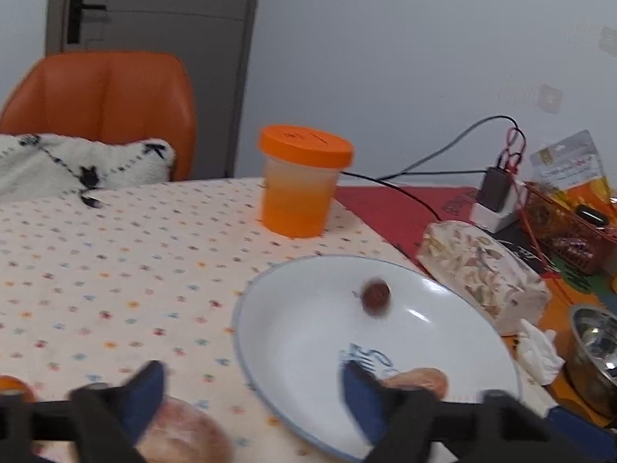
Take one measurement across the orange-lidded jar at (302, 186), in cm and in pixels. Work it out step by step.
Real size ≈ 12.3 cm
Endpoints: (297, 237), (308, 128)
Size in pixels = √((308 - 297)² + (237 - 128)²) = 110 px
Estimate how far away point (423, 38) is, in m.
0.84
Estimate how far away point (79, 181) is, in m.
0.74
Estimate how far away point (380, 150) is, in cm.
107.7
